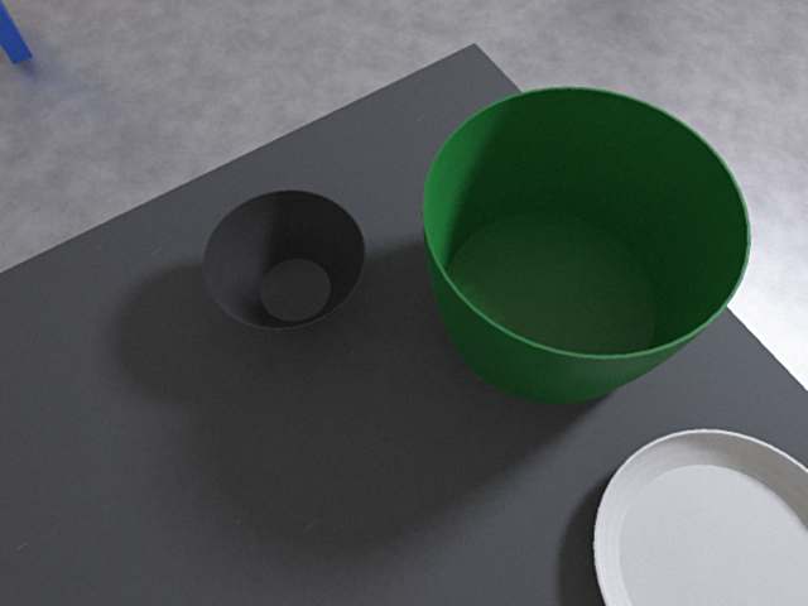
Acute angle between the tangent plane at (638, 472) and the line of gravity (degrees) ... 52°
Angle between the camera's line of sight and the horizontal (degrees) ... 63°
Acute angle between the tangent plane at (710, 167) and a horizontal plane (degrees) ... 88°
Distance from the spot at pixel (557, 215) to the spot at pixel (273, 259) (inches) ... 10.4in
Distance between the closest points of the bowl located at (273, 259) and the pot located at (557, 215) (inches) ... 2.0in
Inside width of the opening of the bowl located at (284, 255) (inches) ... 5.1in
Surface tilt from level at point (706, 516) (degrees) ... 0°
